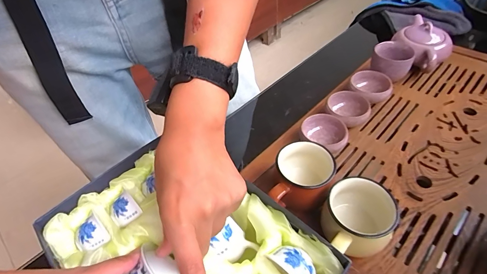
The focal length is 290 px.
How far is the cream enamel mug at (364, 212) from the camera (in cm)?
31.2
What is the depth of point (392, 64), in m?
0.471
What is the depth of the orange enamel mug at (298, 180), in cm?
35.6
